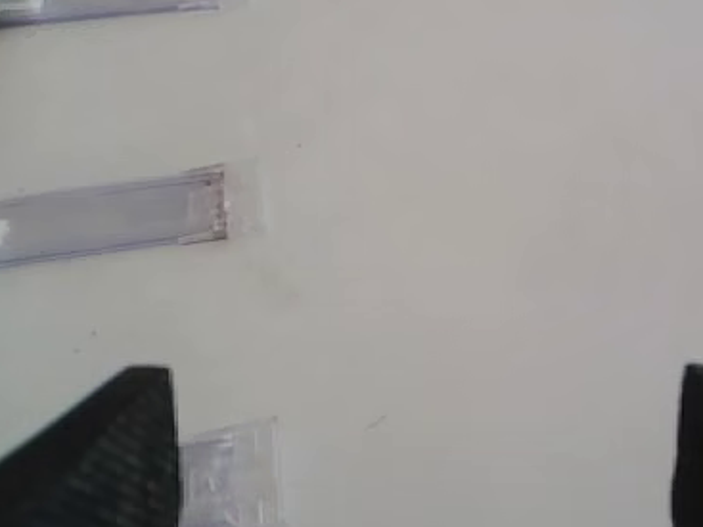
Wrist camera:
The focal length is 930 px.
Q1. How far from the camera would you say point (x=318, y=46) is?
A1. 18 inches

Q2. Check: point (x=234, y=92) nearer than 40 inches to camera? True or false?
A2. True

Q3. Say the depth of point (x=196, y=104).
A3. 17 inches

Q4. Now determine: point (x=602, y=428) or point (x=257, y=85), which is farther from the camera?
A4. Point (x=257, y=85)

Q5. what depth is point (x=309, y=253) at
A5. 15 inches

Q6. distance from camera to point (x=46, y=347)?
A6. 15 inches

